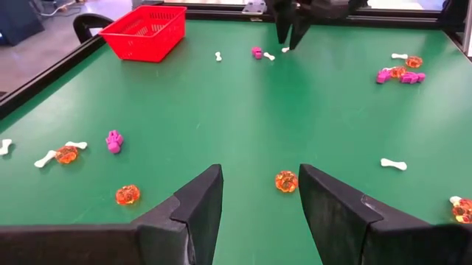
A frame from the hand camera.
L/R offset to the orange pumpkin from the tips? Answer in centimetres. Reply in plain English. The lateral move that lines the hand up with the orange pumpkin is 4.0 cm right.
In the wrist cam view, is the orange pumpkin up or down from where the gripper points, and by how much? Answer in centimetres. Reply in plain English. Looking through the wrist camera, the vertical separation between the gripper's forward line and the orange pumpkin is 7.8 cm down.
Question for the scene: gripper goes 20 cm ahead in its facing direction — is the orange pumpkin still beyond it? no
